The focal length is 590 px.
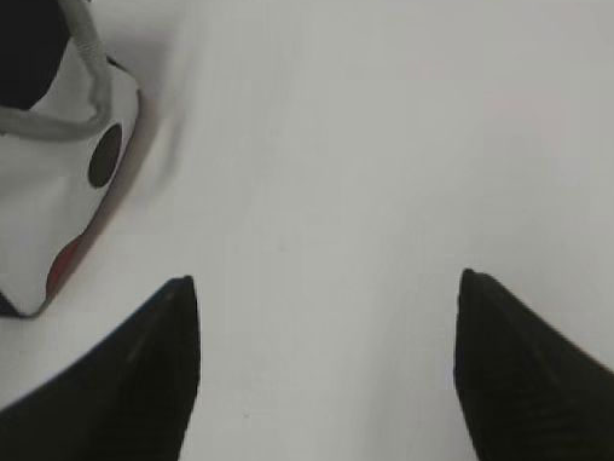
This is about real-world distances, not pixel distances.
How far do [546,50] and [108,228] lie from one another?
0.376 m

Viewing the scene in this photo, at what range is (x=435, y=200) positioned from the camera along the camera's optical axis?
1.354 feet

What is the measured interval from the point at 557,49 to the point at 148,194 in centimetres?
35.1

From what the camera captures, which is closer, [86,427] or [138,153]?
[86,427]

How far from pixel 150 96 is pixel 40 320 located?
0.703 ft

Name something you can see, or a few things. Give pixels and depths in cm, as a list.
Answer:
- lunch bag (27, 203): 37.8 cm

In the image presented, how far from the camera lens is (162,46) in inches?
22.15

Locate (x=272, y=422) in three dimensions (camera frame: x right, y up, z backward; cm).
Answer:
(-1.9, -10.9, -34.8)

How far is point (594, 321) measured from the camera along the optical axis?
34.7 cm

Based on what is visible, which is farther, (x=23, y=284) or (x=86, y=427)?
(x=23, y=284)

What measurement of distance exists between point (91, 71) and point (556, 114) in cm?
33.3

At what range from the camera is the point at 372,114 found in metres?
0.470

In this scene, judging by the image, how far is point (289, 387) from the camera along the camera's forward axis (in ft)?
1.174

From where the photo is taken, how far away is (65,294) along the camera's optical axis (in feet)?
1.379

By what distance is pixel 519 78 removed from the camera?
1.527 feet

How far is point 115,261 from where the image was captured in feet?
1.409

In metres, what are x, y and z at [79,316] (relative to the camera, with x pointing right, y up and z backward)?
(-0.152, -0.057, -0.409)
